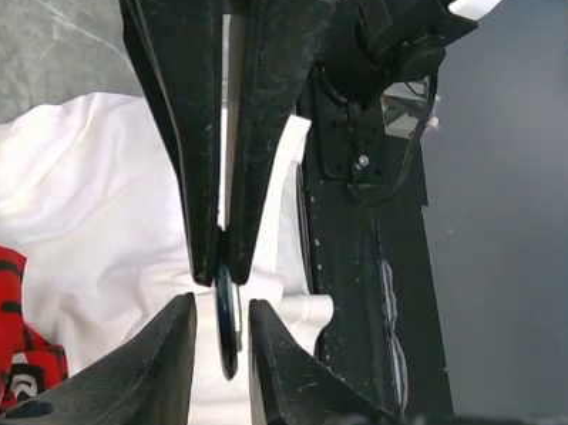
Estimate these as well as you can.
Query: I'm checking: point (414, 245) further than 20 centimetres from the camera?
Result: Yes.
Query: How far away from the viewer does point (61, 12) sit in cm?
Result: Point (61, 12) sits 42.4 centimetres from the camera.
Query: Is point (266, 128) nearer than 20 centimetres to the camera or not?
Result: Yes.
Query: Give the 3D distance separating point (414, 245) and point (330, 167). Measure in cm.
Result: Measured in 3D, the distance from point (414, 245) to point (330, 167) is 10.5 centimetres.
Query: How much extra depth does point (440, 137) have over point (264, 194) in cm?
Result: The depth of point (440, 137) exceeds that of point (264, 194) by 43.2 centimetres.
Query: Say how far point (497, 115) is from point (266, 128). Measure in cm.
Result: Point (266, 128) lies at a distance from point (497, 115) of about 54.7 centimetres.
